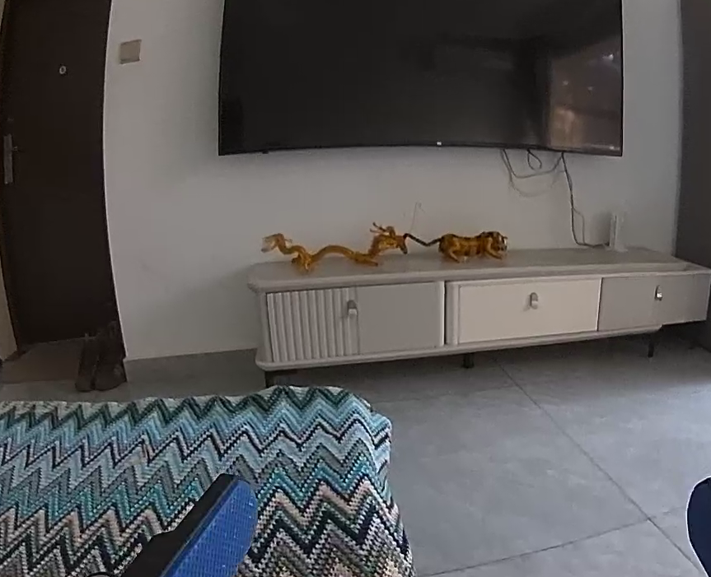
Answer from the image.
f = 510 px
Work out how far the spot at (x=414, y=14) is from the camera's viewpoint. approx. 1.66 metres
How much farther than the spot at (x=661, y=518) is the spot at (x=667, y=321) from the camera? approx. 0.87 metres
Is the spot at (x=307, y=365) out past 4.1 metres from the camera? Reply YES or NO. NO
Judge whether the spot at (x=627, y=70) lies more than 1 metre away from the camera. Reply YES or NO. YES
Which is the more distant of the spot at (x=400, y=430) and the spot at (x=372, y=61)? the spot at (x=372, y=61)
